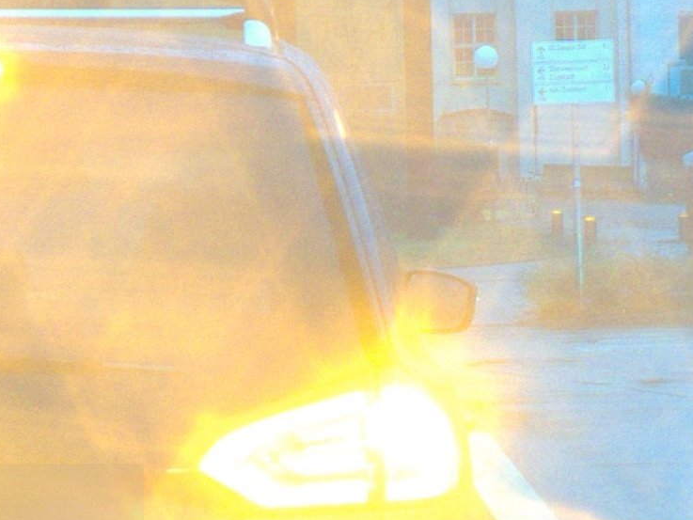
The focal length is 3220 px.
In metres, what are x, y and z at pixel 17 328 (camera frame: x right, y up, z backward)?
(-0.49, -0.10, -4.76)

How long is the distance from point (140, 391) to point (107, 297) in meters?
0.15

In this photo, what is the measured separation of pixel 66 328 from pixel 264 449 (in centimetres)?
35

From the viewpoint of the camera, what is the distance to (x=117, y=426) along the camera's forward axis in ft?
15.4

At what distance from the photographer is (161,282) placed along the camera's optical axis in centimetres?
482

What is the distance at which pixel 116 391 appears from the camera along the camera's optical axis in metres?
4.77

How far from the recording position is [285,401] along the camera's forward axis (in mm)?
4874

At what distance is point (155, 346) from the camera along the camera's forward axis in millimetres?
4729

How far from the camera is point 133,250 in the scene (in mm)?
4759

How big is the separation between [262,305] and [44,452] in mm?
386

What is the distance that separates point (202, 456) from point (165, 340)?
189 mm

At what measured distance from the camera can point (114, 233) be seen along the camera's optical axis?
478cm

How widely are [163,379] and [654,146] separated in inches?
318

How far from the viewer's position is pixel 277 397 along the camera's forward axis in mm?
4739

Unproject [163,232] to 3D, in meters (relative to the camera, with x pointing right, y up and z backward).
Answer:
(-0.27, 0.04, -4.78)

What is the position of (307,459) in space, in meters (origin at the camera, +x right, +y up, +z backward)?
(-0.06, -0.30, -4.83)

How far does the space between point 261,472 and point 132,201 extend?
1.45ft

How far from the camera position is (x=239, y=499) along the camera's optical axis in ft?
15.7
